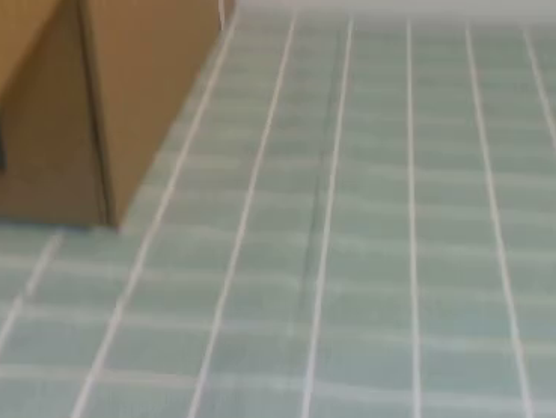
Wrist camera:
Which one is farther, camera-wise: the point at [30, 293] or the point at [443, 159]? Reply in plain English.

Of the pair the point at [30, 293] and the point at [443, 159], the one farther out is the point at [443, 159].

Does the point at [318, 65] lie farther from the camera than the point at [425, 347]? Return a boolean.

true

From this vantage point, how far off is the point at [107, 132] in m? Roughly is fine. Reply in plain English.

Seen from the camera, the point at [107, 132] lies at a depth of 0.46 m.

